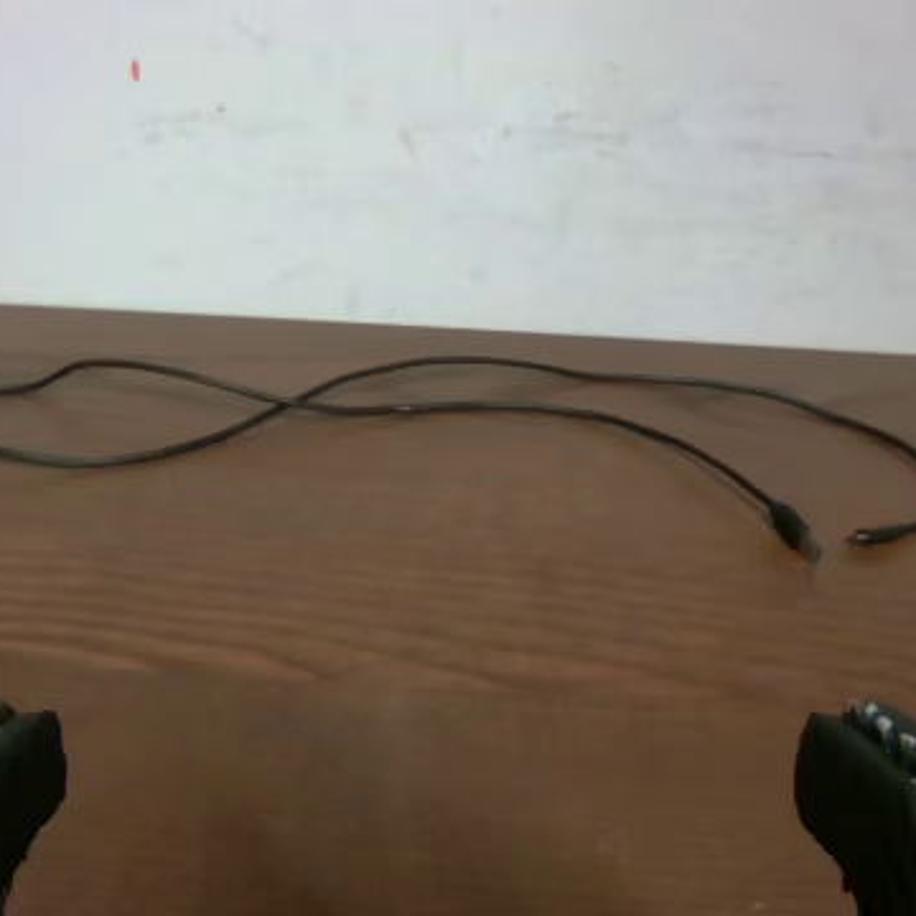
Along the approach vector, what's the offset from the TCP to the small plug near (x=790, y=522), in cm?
about 28.1 cm

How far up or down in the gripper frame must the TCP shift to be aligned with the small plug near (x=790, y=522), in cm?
down by 13.4 cm

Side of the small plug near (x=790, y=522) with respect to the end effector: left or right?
right

